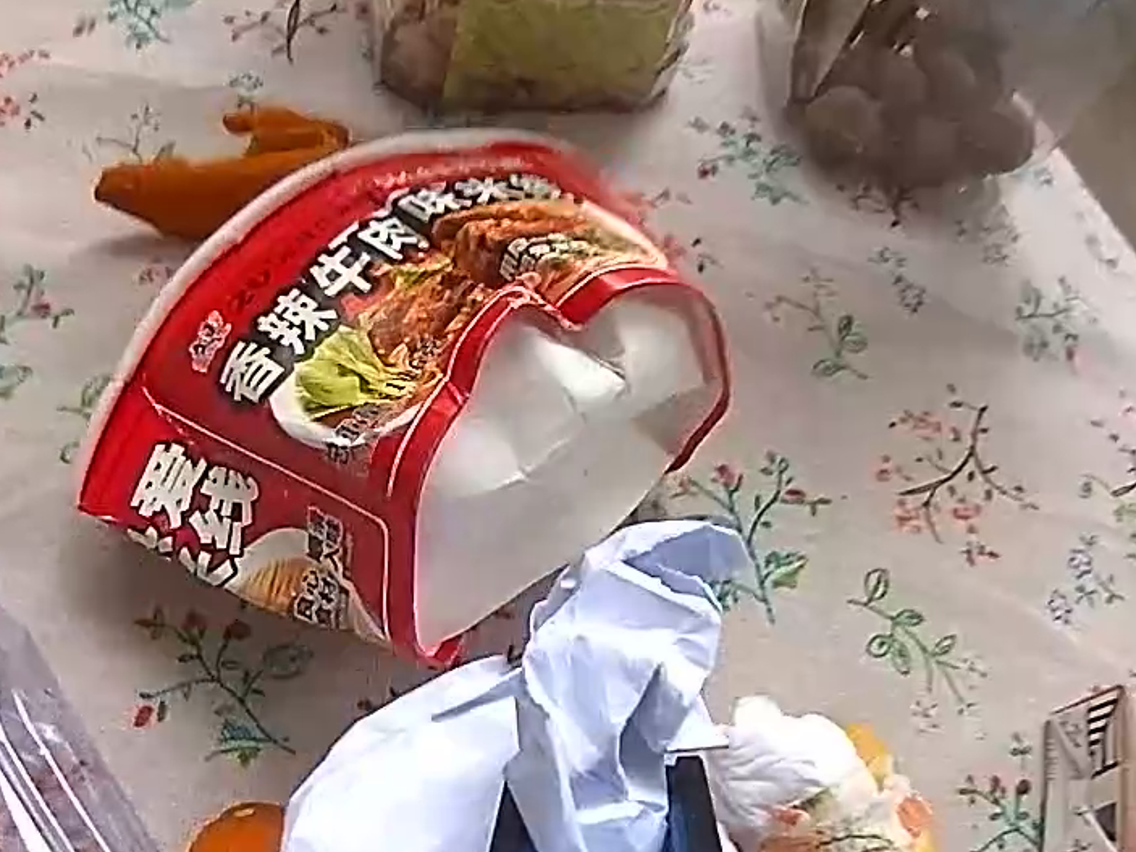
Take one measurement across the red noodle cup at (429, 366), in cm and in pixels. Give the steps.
True span ≈ 11.1 cm
Endpoints: (190, 572), (615, 208)
Span in the image = √((615 - 190)² + (572 - 208)²) = 560 px
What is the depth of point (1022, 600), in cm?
26.2
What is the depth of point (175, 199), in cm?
21.8
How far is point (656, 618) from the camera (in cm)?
12.9
